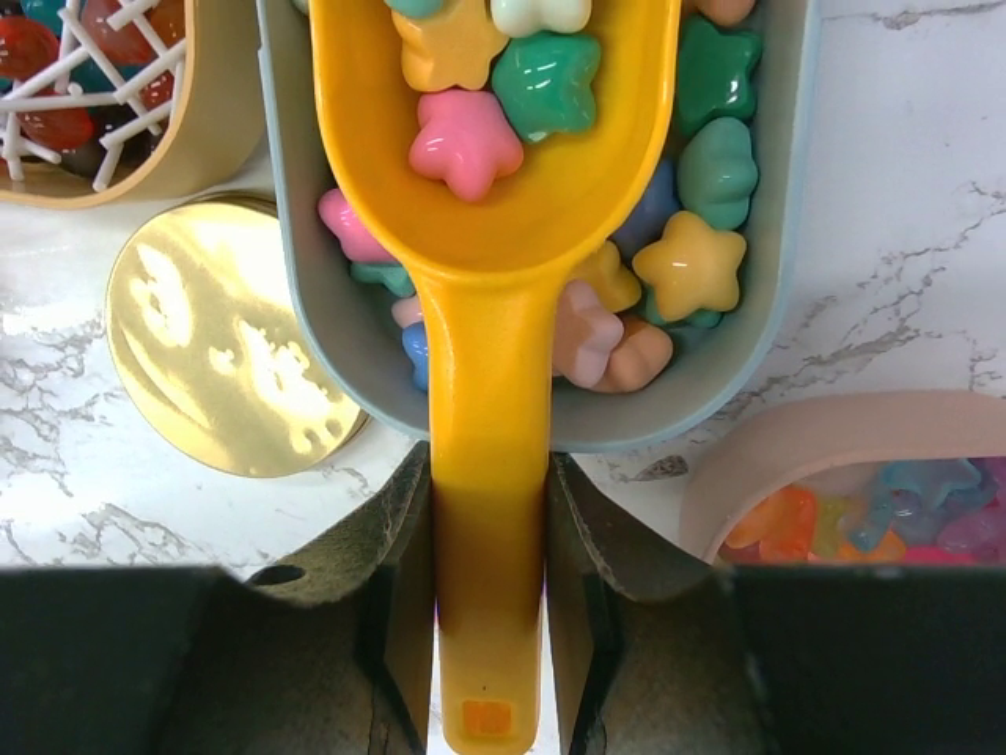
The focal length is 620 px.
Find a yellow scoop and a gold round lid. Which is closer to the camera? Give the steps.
Yellow scoop: at (491, 263), depth ~ 10.4 cm
Gold round lid: at (214, 360), depth ~ 18.0 cm
Compare the depths: 10.4 < 18.0
Closer: yellow scoop
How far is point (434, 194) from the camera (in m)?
0.114
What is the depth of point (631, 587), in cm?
6.7
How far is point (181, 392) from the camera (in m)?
0.184
